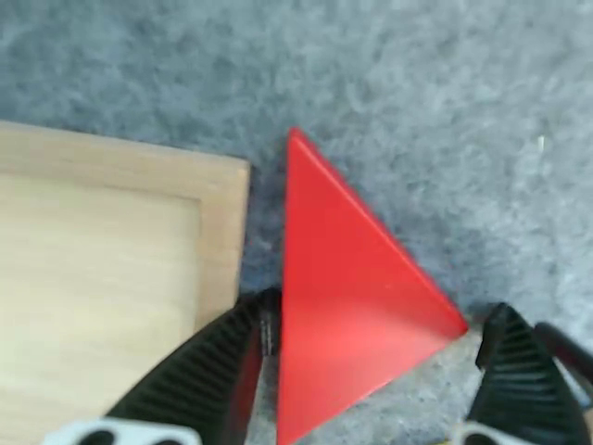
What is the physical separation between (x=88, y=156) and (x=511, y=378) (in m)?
0.103

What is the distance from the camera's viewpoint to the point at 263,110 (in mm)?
98

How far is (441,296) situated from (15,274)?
116 mm

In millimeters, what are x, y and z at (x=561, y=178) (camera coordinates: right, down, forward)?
(61, -11, 102)

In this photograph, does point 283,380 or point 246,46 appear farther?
point 283,380

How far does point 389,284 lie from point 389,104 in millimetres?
44

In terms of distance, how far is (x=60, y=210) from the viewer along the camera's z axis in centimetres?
10.7

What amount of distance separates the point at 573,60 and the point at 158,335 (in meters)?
0.125

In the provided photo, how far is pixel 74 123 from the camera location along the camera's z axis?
101 mm

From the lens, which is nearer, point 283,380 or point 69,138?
point 69,138

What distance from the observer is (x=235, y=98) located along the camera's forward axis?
3.83 inches

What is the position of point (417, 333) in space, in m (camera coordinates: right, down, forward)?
(0.029, 0.030, 0.112)

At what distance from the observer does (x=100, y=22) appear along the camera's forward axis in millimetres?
92

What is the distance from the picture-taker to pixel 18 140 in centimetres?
9.5

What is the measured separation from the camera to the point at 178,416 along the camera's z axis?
78mm

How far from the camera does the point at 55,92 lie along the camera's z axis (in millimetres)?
98

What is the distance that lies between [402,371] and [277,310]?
0.128 feet

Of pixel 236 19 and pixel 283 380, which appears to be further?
pixel 283 380

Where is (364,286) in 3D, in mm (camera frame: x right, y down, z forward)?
(15, 17, 108)

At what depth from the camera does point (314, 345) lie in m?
0.115
